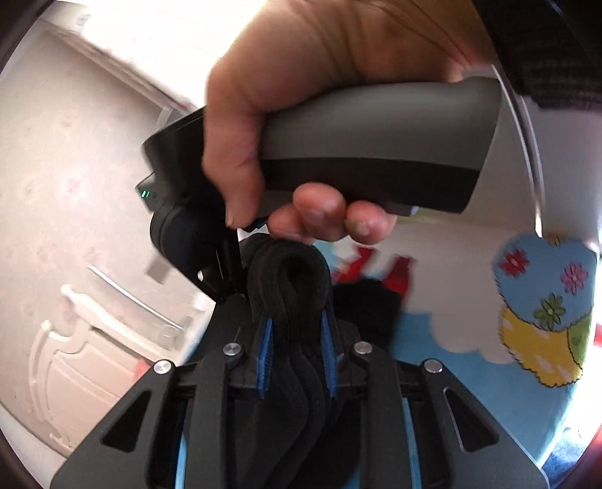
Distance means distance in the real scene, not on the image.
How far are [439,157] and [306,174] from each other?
4.1 centimetres

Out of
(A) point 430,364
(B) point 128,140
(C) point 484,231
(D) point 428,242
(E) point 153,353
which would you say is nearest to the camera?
(A) point 430,364

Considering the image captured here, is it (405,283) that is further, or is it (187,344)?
(187,344)

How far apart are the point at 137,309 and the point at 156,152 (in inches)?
39.50

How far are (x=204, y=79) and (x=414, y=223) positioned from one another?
0.560 m

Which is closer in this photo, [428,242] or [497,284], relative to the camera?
[497,284]

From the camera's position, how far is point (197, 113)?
0.079 metres

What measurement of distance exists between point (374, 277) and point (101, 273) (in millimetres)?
945

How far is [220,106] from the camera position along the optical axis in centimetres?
6.2

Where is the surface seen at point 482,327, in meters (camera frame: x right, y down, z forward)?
(0.130, 0.057, 0.120)

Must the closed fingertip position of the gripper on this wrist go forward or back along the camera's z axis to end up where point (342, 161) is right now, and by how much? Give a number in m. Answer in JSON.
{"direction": "back", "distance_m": 0.070}

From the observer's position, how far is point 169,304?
0.851m

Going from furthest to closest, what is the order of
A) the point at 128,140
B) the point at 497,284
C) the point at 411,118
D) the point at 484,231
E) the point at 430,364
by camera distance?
the point at 128,140 → the point at 484,231 → the point at 497,284 → the point at 430,364 → the point at 411,118

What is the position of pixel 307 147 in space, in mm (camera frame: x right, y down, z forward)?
(2, -30, 65)

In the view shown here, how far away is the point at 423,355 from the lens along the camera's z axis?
0.476 feet

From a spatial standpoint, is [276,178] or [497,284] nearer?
[276,178]

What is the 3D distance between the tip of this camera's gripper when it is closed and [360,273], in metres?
0.143

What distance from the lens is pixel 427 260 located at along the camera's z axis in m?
0.197

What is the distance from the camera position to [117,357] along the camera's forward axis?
716mm

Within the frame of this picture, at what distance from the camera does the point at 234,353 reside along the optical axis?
7.7 cm

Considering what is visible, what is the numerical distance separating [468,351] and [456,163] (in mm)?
145

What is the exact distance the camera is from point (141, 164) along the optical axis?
2.359ft

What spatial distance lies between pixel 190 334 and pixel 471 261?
2.692ft

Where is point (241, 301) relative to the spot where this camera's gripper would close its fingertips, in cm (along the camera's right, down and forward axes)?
(-4.2, 0.4, 3.2)

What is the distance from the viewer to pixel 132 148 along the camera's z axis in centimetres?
68.8

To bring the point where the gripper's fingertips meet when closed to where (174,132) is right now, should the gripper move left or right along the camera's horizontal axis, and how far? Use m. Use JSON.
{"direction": "left", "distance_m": 0.050}

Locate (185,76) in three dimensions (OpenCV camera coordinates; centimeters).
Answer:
(-28.2, -42.2, 40.1)
